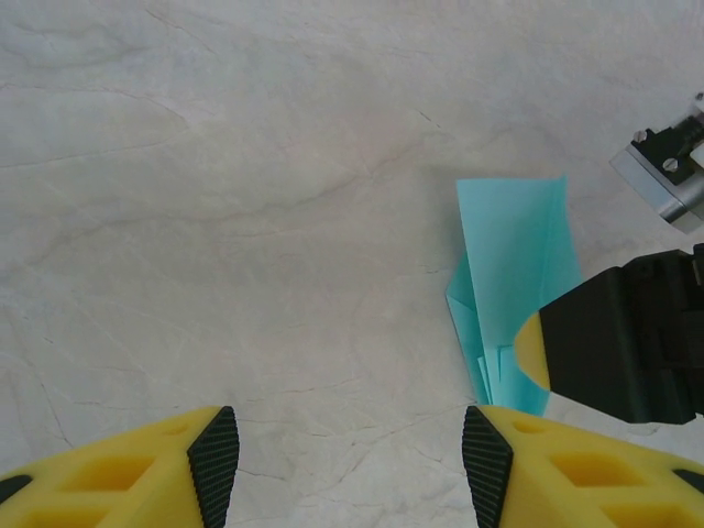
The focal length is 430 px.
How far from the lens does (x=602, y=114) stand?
1.155ft

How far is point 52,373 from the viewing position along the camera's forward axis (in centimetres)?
20.2

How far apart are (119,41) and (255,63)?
8.3 cm

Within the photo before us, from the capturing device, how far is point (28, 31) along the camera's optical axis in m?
0.251

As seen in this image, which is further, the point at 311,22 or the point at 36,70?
the point at 311,22

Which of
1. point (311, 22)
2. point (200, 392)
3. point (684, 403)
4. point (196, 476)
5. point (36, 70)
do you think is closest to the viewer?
point (196, 476)

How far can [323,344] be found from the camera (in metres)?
0.238

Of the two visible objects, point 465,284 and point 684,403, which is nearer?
point 684,403

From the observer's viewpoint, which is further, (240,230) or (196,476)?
(240,230)

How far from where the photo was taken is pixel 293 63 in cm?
29.1

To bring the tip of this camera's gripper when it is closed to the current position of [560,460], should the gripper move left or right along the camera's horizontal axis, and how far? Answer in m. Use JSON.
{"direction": "right", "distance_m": 0.033}

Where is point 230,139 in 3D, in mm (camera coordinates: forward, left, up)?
(262, 70, 77)

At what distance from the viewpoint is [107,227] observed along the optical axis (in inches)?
9.01

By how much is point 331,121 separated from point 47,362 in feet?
0.688

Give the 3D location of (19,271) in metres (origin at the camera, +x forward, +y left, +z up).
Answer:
(0.212, 0.162, -0.003)

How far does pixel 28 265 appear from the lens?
214 millimetres

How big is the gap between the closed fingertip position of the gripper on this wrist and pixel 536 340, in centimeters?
13.3

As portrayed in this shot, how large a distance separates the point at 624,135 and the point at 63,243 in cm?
40.8

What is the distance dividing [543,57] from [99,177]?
347 millimetres

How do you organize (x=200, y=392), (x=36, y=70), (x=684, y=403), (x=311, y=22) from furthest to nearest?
(x=311, y=22)
(x=36, y=70)
(x=200, y=392)
(x=684, y=403)

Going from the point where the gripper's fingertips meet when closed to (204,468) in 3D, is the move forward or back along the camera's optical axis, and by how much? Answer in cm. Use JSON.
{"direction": "back", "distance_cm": 1.9}

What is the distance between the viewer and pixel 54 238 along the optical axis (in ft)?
0.724

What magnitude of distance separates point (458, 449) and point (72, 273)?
22.5cm

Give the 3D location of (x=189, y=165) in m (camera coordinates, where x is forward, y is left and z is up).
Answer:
(0.251, 0.091, 0.058)

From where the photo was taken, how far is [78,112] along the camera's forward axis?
244 mm

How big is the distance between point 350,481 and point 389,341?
76 millimetres

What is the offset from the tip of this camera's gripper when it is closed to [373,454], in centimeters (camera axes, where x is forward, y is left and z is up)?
(13.4, -1.4, -6.5)
